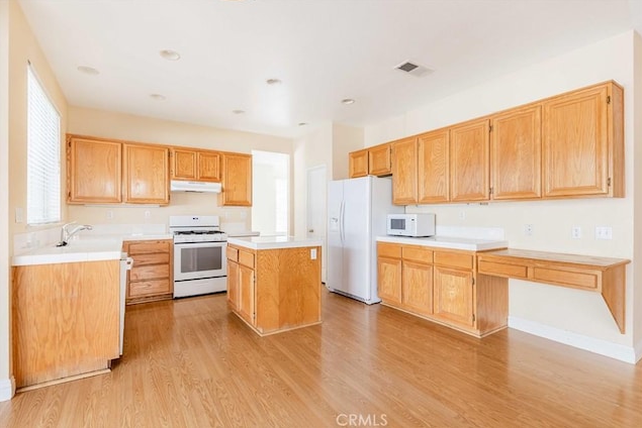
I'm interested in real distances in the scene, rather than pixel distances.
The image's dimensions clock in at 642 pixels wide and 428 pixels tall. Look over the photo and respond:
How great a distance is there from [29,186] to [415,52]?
3577 mm

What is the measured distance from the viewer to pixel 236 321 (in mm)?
3625

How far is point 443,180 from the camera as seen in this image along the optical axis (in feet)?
12.5

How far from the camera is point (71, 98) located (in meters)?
4.14

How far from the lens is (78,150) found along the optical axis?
166 inches

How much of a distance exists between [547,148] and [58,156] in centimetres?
516

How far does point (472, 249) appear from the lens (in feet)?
10.5

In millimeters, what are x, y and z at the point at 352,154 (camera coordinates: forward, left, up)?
(5107, -490, 924)

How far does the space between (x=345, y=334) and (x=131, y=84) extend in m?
3.61

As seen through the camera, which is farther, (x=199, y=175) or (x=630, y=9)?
(x=199, y=175)

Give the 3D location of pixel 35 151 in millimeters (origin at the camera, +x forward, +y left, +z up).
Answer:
(2950, 2569, 561)

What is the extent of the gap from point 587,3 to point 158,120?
517 cm

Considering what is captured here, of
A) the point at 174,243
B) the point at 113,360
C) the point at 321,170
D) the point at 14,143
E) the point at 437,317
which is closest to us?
the point at 14,143

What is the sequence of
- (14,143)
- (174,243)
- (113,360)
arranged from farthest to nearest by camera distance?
(174,243)
(113,360)
(14,143)

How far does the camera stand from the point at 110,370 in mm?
2510

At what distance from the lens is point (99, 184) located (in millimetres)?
4363

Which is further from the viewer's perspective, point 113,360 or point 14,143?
point 113,360

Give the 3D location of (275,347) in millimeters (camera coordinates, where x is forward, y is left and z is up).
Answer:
(2930, 407, -1199)

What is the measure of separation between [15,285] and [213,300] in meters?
2.49

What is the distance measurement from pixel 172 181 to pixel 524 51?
456 centimetres

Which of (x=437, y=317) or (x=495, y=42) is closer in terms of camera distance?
(x=495, y=42)

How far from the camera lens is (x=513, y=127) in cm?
315

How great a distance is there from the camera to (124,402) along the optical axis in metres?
2.11
